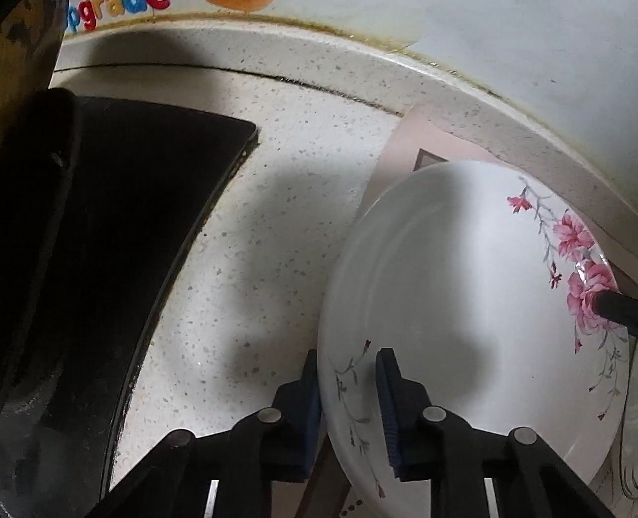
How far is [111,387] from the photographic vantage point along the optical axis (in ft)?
0.443

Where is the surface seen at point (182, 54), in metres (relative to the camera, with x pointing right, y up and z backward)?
(-0.136, 0.198, -0.219)

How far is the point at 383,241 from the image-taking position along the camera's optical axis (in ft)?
0.450

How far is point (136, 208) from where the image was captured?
0.172 metres

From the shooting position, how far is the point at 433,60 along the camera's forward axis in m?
0.175

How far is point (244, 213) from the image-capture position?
0.181 m

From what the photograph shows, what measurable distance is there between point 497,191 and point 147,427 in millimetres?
253

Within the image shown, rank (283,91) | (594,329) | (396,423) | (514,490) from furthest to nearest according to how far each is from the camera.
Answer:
1. (283,91)
2. (594,329)
3. (396,423)
4. (514,490)

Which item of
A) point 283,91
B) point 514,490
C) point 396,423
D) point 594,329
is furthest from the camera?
point 283,91

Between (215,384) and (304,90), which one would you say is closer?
(215,384)

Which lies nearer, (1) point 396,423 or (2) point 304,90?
(1) point 396,423

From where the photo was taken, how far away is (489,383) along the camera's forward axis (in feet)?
0.490

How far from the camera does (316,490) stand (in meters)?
0.127

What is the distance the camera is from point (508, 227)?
0.168m

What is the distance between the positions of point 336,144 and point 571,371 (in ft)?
0.745

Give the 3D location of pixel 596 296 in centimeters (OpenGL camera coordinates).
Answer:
(18.6, -2.2, -13.7)

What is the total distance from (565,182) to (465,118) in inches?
4.34

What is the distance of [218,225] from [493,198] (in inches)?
6.70

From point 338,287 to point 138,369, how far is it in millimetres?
128

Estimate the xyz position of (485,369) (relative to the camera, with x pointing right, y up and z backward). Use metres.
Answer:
(0.100, -0.066, -0.152)

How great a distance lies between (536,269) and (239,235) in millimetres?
195

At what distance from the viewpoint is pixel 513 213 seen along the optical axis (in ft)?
0.539

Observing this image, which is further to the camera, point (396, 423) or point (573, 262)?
point (573, 262)
